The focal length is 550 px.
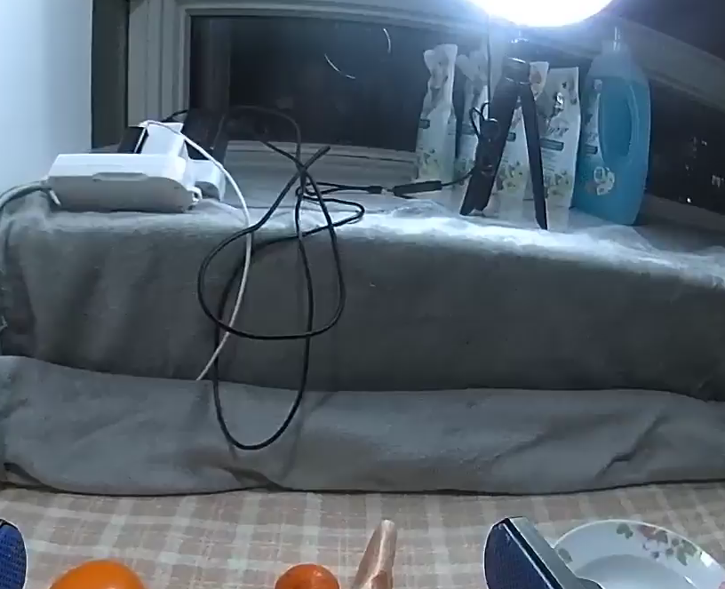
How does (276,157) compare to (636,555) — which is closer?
(636,555)

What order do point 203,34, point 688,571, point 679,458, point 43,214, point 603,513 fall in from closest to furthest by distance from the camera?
point 688,571 → point 43,214 → point 603,513 → point 679,458 → point 203,34

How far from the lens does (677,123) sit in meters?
1.241

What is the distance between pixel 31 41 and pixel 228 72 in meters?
0.707

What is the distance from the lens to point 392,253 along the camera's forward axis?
42.5 centimetres

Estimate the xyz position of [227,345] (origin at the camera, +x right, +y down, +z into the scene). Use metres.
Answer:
(-0.109, 0.040, 0.431)

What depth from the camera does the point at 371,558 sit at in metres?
0.319

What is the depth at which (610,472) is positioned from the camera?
1.497 feet

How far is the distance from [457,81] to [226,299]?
541 millimetres

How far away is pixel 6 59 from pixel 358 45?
85.8cm

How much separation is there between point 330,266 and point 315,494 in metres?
0.180

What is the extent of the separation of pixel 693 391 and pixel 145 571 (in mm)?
551

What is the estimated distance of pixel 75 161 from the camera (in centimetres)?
40.5

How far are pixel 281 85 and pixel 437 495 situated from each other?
972 mm

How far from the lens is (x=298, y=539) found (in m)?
0.363

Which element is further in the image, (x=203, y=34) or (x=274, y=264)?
(x=203, y=34)

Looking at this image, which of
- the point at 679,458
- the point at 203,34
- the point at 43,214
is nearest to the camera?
the point at 43,214

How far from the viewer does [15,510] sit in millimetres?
331

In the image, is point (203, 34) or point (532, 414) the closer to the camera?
point (532, 414)

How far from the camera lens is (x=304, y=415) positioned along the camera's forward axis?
413mm

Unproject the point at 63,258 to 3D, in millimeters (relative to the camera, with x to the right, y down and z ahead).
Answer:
(-231, -33, 383)

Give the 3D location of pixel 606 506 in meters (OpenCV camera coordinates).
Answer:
(0.229, 0.180, 0.434)

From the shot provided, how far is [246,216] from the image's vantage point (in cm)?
42.5
